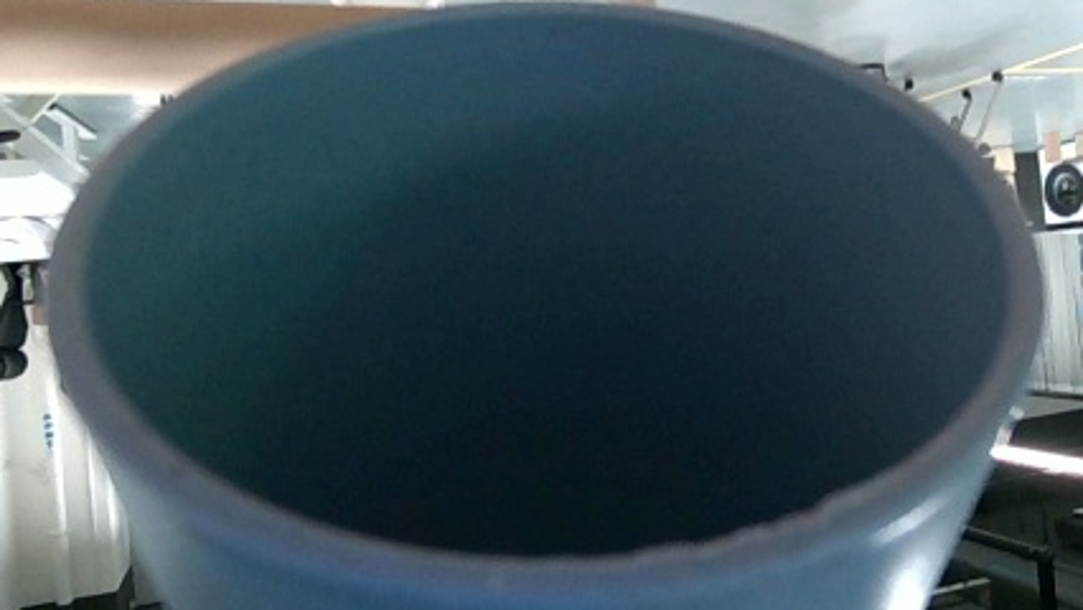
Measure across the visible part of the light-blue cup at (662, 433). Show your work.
True size ≈ 7.6 cm
Opposite edges: (90, 433), (997, 433)
Apparent size = 997 - 90 = 907 px
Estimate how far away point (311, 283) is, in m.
0.134
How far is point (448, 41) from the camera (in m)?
0.130
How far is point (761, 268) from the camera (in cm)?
14.1
